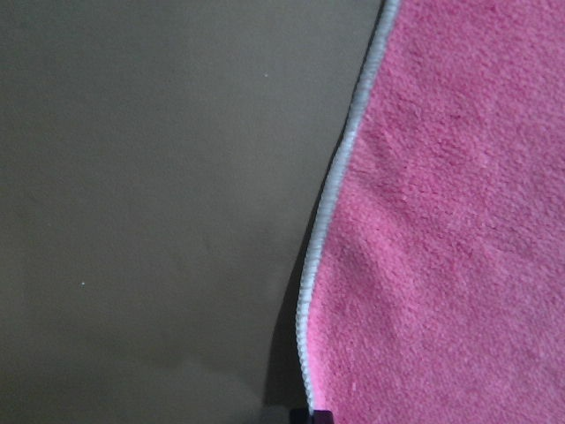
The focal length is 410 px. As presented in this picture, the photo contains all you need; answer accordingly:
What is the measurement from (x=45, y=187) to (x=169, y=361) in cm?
8.6

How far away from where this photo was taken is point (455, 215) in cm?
17.4

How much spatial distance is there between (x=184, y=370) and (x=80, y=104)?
0.380 feet

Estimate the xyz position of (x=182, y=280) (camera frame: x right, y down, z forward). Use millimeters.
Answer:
(-41, 27, 169)

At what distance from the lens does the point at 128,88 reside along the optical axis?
0.533 feet

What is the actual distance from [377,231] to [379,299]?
2.9cm

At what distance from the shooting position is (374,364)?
177 millimetres

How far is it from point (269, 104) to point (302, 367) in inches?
4.28

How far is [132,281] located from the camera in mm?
168

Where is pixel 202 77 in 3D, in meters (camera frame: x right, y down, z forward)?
(-0.032, -0.055, 0.164)

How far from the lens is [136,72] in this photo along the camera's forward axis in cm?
16.2

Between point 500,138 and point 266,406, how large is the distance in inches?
5.97

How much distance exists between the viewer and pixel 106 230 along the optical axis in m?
0.165

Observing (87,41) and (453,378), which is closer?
(87,41)

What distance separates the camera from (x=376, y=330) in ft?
0.575

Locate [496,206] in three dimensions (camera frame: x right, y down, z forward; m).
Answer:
(0.091, -0.003, 0.176)

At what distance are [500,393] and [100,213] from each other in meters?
0.189

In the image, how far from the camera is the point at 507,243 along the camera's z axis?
0.177 meters

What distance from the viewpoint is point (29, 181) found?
0.162 meters
